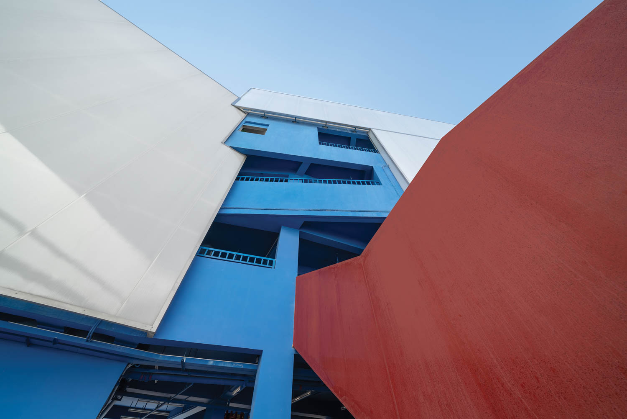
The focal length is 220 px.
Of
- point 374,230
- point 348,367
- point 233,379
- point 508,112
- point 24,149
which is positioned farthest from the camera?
point 374,230

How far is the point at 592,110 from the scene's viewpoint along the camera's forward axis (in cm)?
102

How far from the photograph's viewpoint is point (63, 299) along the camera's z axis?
9.32 feet

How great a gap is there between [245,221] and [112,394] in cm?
388

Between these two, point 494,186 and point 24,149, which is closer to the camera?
point 494,186

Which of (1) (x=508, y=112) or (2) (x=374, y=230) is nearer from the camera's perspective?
(1) (x=508, y=112)

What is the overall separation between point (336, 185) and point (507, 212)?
5.62 meters

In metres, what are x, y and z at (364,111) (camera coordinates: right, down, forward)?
(2.81, -5.43, 12.05)

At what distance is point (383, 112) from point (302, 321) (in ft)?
39.3

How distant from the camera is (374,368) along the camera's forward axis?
6.94 ft

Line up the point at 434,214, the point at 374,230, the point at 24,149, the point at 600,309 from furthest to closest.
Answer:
1. the point at 374,230
2. the point at 24,149
3. the point at 434,214
4. the point at 600,309

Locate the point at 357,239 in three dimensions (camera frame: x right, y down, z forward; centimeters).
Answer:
(140, 96, 692)

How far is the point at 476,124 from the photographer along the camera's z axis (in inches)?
71.1

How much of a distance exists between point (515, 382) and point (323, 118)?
10432mm

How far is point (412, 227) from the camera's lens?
2168 millimetres

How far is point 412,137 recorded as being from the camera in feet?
33.1

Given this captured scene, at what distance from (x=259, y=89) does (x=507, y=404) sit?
44.7ft

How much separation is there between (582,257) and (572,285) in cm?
12

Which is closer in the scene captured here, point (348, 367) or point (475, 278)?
point (475, 278)

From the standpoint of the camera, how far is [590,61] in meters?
1.10

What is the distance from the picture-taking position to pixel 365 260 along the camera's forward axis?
2971 millimetres

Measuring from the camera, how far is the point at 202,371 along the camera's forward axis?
425 cm

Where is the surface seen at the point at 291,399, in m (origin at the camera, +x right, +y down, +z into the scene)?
(-0.34, 2.86, 3.28)
